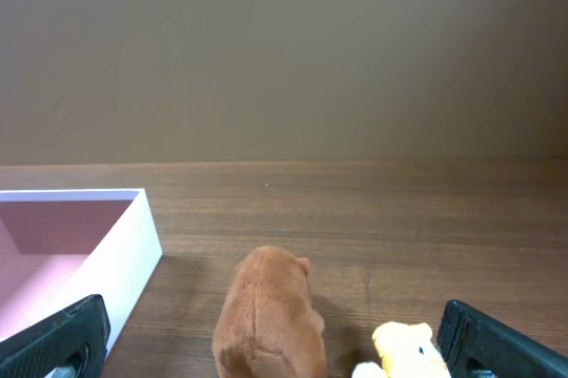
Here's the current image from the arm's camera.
Operator: If you walked around to the far side and faced the camera, would the brown plush at (267, 337) be on your left or right relative to the white toy at (410, 356)?
Robot: right
Operator: If you rotated the image a half turn, which side of the brown plush at (267, 337) would the white toy at (410, 356) be on, right or left?
Robot: left
